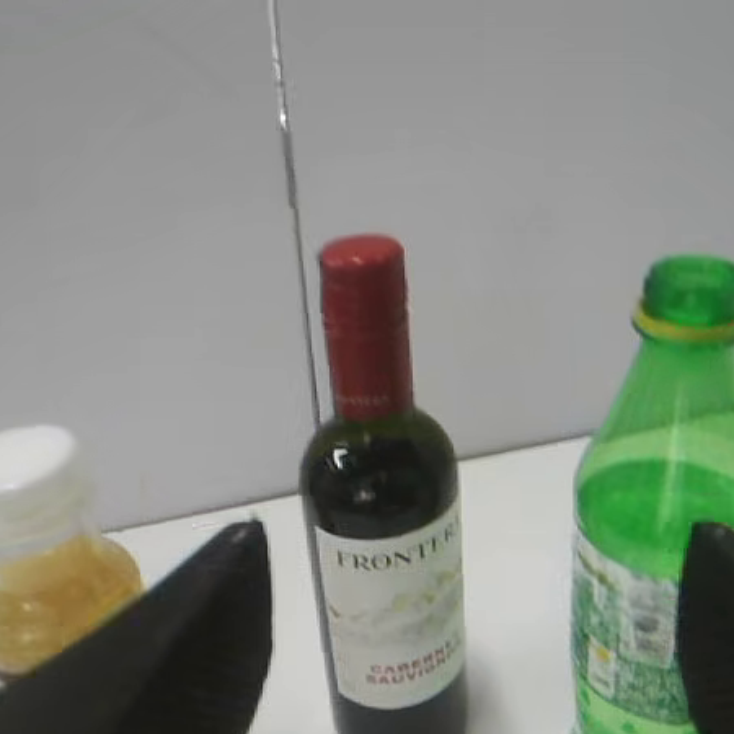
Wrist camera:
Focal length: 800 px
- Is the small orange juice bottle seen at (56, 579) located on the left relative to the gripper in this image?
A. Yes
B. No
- A. Yes
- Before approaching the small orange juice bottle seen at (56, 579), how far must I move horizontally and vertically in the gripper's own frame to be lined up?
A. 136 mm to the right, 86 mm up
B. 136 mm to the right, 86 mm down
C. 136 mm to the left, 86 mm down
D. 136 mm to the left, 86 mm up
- C. 136 mm to the left, 86 mm down
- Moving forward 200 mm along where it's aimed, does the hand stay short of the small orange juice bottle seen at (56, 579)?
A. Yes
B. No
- B. No
